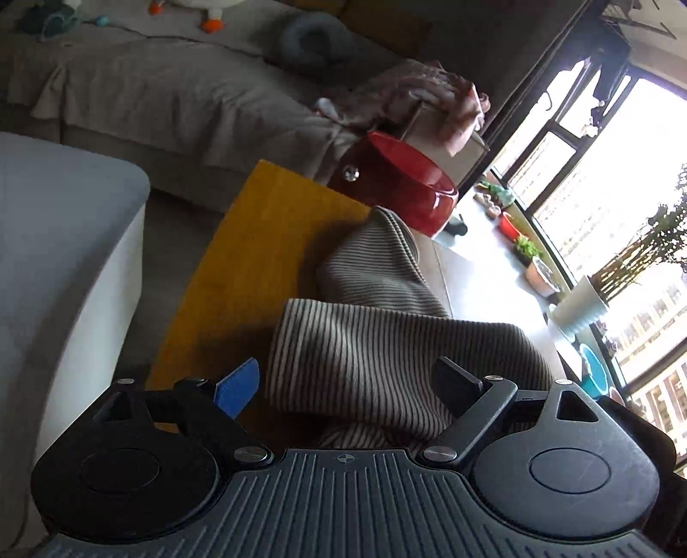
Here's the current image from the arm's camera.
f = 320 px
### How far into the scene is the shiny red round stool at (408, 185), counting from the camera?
543 mm

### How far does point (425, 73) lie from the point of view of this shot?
741 mm

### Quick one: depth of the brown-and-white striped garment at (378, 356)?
188 mm

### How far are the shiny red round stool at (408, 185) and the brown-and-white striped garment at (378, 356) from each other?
427 mm

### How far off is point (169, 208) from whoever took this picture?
905 mm

